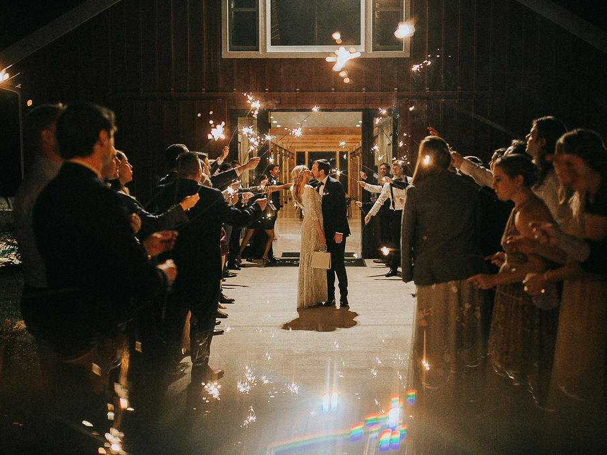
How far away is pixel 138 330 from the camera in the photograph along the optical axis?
424 centimetres

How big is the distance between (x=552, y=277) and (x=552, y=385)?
0.71m

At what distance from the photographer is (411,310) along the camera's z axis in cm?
654

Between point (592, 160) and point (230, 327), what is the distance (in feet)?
13.6

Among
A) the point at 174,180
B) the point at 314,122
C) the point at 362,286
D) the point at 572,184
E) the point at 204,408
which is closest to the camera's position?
the point at 572,184

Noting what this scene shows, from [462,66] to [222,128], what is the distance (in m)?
5.18

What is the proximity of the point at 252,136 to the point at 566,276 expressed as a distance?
9121 mm

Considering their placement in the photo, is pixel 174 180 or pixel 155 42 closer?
pixel 174 180

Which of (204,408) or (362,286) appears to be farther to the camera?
(362,286)

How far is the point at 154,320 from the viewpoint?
4.13 metres

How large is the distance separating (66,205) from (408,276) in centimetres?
239

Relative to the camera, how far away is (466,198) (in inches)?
137

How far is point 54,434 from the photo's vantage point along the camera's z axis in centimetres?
312

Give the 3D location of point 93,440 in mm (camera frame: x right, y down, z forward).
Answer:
(-1257, 1274, 3030)

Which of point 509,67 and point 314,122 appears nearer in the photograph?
point 509,67

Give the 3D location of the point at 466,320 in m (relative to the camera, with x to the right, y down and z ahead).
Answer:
(1.18, 0.67, 3.59)

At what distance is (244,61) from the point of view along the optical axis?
10591 mm

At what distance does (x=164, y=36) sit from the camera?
10541 millimetres

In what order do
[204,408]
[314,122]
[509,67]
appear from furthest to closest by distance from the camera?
[314,122] > [509,67] > [204,408]

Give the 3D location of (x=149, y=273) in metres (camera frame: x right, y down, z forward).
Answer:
(-0.74, 0.22, 2.44)

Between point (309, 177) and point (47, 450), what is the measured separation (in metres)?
4.40

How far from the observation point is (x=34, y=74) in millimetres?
10572

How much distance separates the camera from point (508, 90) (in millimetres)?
10314
